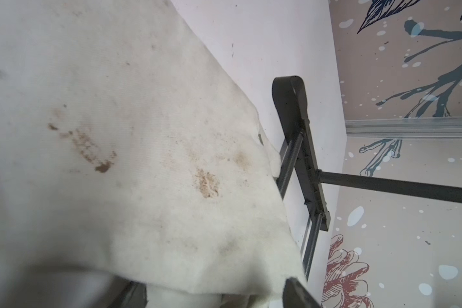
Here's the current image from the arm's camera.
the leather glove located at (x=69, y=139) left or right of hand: left
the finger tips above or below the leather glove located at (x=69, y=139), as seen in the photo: below
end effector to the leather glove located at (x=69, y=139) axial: 0.017 m
